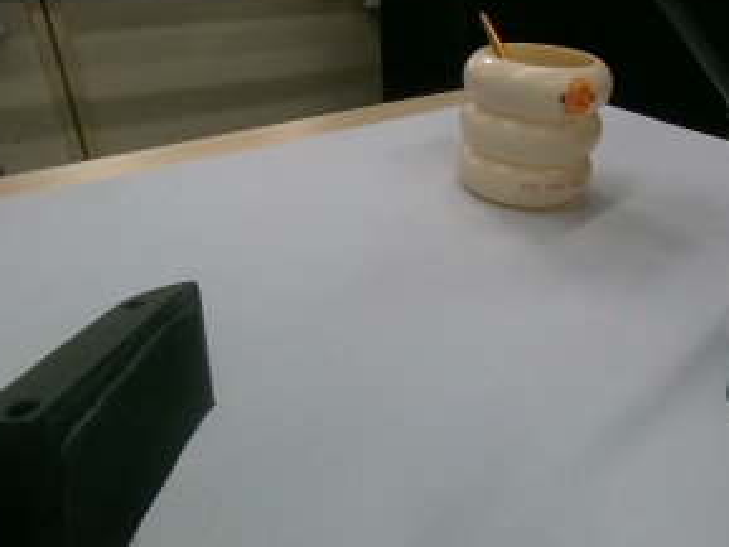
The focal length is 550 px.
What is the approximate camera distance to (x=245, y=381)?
24.0cm

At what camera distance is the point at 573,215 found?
376 millimetres

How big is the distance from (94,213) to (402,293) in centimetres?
21.5

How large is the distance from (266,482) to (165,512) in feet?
0.110

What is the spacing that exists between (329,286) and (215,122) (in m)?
1.437

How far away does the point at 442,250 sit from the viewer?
13.16 inches

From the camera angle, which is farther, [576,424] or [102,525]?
[576,424]

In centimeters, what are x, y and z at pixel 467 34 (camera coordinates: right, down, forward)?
(28.3, -65.3, 145.4)

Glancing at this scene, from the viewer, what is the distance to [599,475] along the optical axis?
7.82 inches

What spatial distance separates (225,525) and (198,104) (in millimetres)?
1533

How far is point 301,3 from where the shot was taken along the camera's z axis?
160.4cm

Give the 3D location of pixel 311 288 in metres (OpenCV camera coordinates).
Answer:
(-0.028, 0.008, 0.299)

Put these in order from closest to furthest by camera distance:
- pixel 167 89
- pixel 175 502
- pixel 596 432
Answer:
pixel 175 502, pixel 596 432, pixel 167 89

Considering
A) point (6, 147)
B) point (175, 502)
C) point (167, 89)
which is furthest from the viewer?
point (167, 89)

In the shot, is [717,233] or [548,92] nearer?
[548,92]

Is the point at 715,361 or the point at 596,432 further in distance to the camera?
the point at 715,361

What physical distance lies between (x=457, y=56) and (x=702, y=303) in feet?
4.469

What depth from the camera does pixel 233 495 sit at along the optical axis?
0.637ft

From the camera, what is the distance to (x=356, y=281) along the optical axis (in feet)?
1.002

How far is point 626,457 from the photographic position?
0.205 meters

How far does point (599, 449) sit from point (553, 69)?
0.235 meters

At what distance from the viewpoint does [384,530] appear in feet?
0.598

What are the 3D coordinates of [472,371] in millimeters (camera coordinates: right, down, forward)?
(50, 45, 245)
